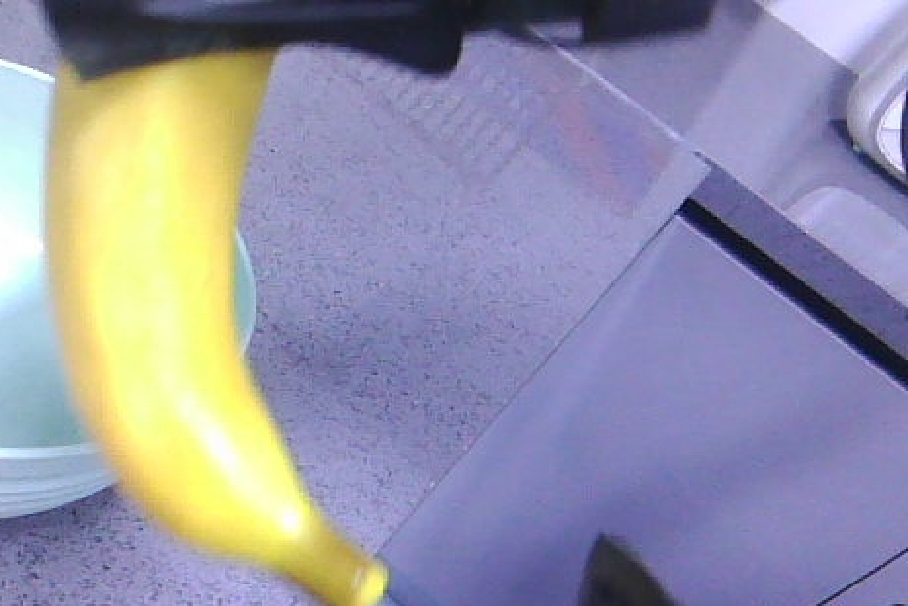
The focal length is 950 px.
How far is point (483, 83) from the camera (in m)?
0.79
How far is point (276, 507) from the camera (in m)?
0.19
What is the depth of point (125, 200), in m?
0.19
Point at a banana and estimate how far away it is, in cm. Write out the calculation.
Pixel: (147, 141)
Edge pixels: (138, 68), (246, 559)
Size in pixels = √((246 − 138)² + (559 − 68)²) = 503 px
Physical size ≈ 9.7 cm
Distance from the camera = focal length × physical size ÷ size in pixels = 950 × 9.7 ÷ 503 = 18.3 cm
